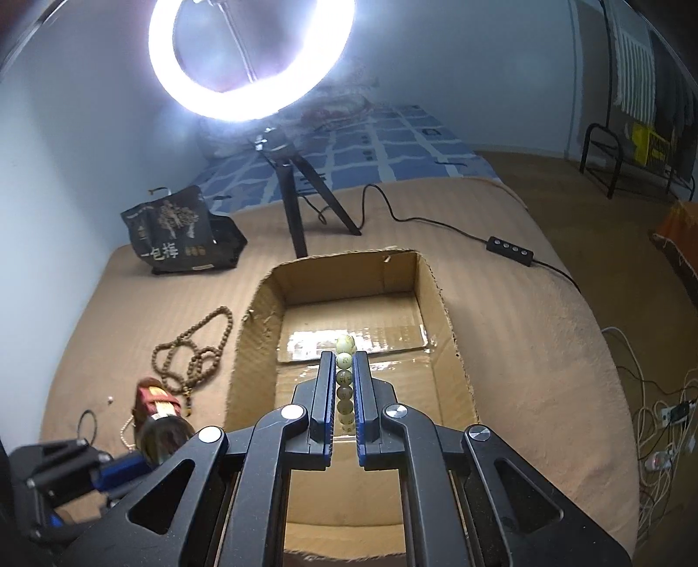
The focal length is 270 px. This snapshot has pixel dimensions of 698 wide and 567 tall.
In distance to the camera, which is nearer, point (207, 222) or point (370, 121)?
point (207, 222)

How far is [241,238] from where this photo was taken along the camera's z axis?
0.429m

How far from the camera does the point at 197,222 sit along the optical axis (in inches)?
14.02

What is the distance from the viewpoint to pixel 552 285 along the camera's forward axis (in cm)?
27.0

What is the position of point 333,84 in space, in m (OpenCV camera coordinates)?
(-0.037, -0.757, 0.779)

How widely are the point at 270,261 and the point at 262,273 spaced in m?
0.026

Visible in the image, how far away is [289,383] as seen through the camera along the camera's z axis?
0.829 feet

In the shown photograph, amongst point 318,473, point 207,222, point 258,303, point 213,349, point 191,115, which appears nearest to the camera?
point 318,473

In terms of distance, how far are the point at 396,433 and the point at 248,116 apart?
32.9 centimetres

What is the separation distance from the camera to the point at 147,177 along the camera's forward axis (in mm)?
664

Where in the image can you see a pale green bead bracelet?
(345, 380)

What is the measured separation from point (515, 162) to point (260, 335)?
168.2cm

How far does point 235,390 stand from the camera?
0.195m

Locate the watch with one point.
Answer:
[159, 419]

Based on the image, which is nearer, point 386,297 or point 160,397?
point 160,397

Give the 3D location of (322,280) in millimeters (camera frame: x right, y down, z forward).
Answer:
(-23, -11, 295)

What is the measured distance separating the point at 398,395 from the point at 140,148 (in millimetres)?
994

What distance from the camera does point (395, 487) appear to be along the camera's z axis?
6.63 inches

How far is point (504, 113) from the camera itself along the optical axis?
3.786 feet
